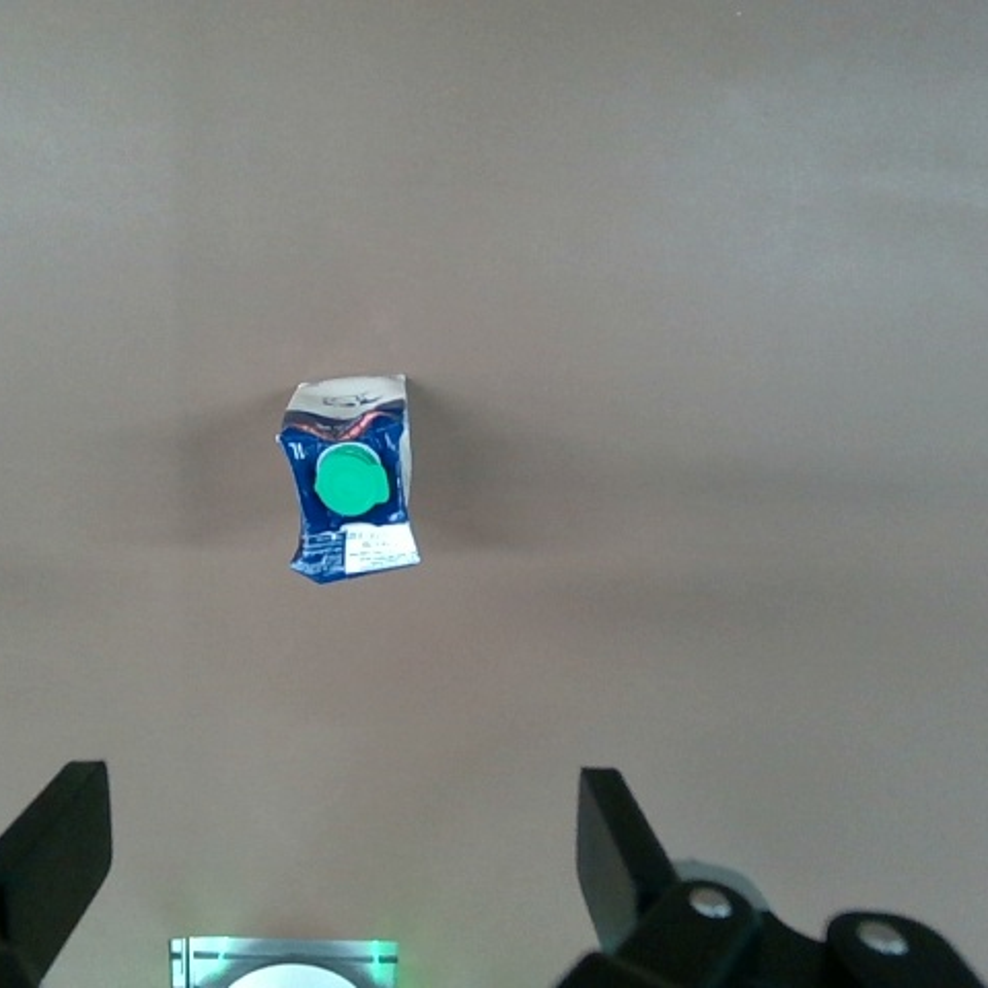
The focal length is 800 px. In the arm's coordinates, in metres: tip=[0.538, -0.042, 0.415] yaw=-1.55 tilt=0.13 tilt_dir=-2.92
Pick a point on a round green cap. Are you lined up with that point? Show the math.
Round green cap: pixel (350, 484)
Where the gripper would land: (365, 509)
Offset right in the picture ≈ -0.007 m
Offset up in the picture ≈ 0.012 m
Picture right, in the arm's axes = (cos(yaw), sin(yaw)) = (cos(-1.55), sin(-1.55)) = (0.021, -1.000)
Picture up, in the arm's axes = (-sin(yaw), cos(yaw)) = (1.000, 0.021)
Move = offset right · picture right + offset up · picture up = -0.007 · (0.021, -1.000) + 0.012 · (1.000, 0.021) = (0.012, 0.007) m
Goal = tip + move = (0.538, -0.042) + (0.012, 0.007) = (0.550, -0.035) m
Length of the move = √(0.012² + 0.007²) = 0.014 m
Lined up (within 0.02 m)? 0.014 < 0.02, so yes
